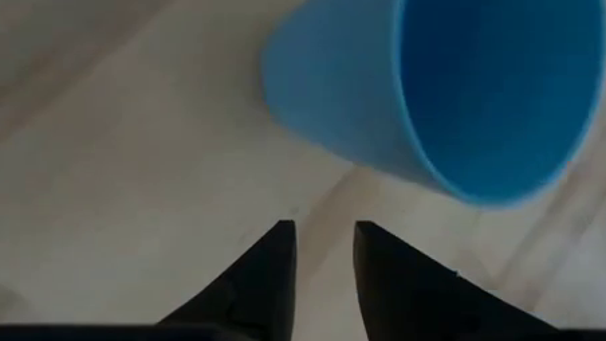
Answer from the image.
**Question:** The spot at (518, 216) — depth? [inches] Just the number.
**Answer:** 11.1

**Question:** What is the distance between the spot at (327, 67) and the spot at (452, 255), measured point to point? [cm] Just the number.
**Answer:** 18.0

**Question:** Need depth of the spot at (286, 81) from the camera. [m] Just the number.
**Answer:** 0.152

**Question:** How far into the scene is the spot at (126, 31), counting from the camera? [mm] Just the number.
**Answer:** 156

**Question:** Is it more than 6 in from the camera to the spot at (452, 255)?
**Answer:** yes

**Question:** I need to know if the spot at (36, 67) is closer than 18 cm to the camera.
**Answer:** yes

